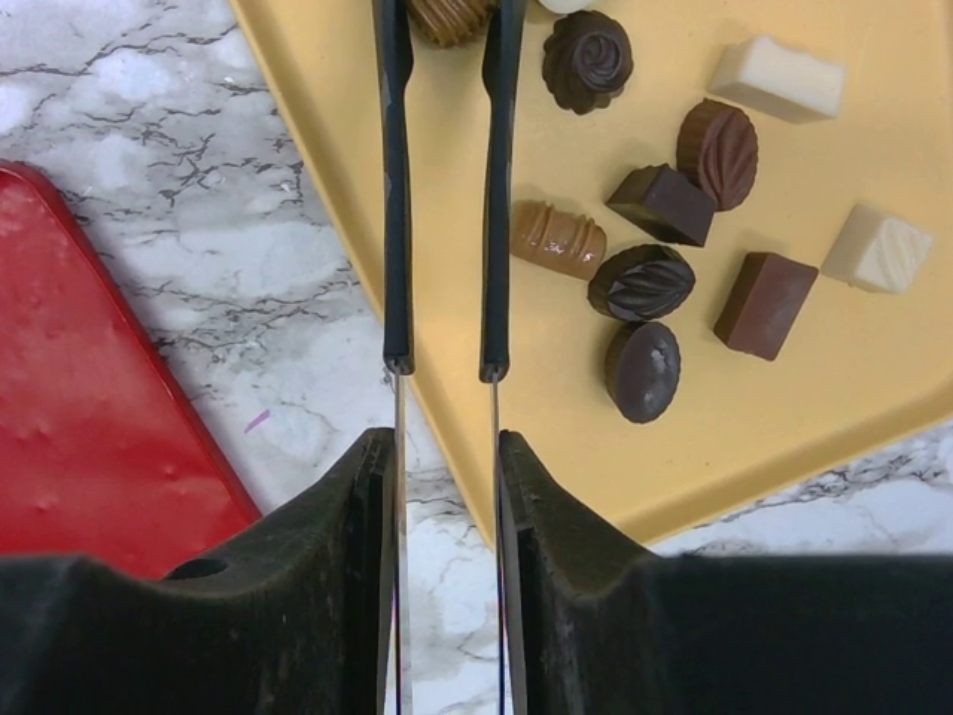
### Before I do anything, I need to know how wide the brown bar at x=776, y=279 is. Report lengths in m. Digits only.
0.023

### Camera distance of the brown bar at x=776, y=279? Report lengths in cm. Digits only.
22.2

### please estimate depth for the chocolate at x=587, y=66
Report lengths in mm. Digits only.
192

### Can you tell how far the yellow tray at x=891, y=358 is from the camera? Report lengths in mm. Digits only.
257

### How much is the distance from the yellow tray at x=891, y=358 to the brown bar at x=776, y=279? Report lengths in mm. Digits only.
77

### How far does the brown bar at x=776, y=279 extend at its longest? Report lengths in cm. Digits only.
3.5

